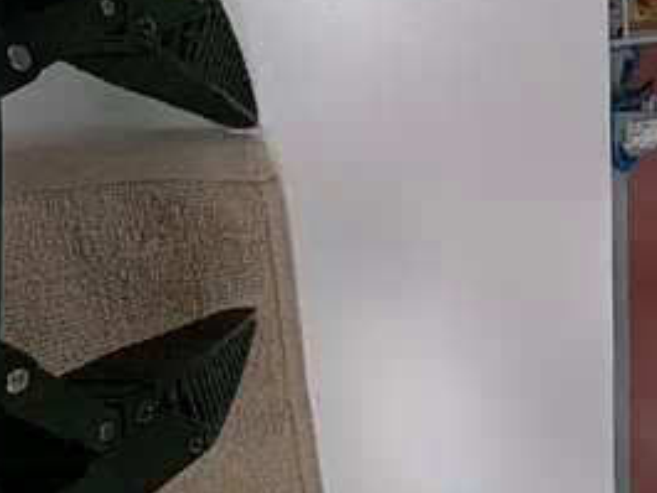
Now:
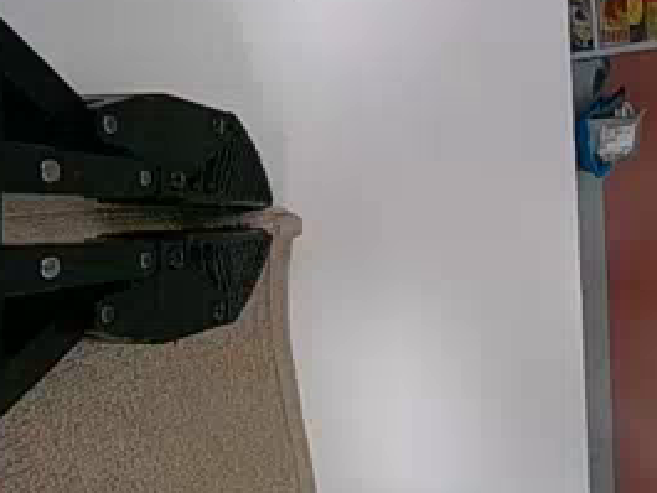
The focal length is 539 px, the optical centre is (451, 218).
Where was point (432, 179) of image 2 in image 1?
[453, 172]
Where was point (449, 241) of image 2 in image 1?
[471, 242]
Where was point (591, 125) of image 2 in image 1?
[618, 117]
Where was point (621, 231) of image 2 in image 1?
[643, 228]
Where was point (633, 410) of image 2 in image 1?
[651, 410]
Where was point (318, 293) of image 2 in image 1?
[320, 301]
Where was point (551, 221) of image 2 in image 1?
[583, 221]
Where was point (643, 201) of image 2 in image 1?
out of view
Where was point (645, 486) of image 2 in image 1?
out of view
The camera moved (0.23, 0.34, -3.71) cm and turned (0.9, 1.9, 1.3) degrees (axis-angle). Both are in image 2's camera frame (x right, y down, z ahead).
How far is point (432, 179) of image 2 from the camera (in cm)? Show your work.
In image 1: (453, 172)
Lens distortion: small
Corrected for the turn = (453, 172) rotated by (-0.9, -1.9, -1.3) degrees = (434, 181)
Shift in x = 434 − 432 = 2 px, too small to triangulate
Estimated depth ≈ 31.7 cm
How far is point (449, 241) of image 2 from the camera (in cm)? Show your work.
In image 1: (471, 242)
Lens distortion: small
Corrected for the turn = (471, 242) rotated by (-0.9, -1.9, -1.3) degrees = (454, 250)
Shift in y = 250 − 241 = 9 px, too small to triangulate
Estimated depth ≈ 33.2 cm
